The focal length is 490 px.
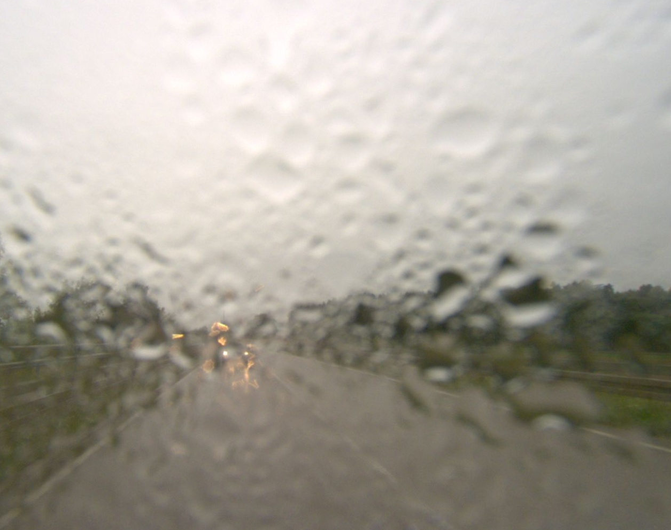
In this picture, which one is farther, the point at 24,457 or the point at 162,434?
the point at 162,434

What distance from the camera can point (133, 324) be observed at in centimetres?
4442

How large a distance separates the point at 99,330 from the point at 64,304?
9.20ft

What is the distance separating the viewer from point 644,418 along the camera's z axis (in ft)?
26.4

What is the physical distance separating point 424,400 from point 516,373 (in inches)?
81.5

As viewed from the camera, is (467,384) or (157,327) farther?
(157,327)

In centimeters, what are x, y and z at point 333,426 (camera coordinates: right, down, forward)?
(-9, 293, 873)

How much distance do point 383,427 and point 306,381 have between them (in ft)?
29.1

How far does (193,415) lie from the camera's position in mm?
9872

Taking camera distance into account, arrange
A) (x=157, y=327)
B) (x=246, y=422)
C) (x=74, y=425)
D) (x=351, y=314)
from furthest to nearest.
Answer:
(x=351, y=314)
(x=157, y=327)
(x=246, y=422)
(x=74, y=425)

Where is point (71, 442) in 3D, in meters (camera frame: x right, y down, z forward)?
(-3.96, 2.61, 6.39)

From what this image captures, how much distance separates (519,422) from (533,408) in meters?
1.57

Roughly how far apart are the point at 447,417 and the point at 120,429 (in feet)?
21.2

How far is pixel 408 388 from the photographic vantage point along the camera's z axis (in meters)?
14.9

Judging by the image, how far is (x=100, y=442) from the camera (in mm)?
7130

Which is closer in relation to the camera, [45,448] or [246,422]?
[45,448]

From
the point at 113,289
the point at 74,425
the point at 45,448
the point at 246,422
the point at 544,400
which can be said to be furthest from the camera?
the point at 113,289

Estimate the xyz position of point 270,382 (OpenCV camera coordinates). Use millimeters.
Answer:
(-2399, 4124, 16670)

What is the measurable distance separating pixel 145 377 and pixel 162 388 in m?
1.76

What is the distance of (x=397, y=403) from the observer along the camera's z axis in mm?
11601

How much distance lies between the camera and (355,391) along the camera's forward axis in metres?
13.8

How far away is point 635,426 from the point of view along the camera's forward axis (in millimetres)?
7918

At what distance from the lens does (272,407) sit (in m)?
10.9
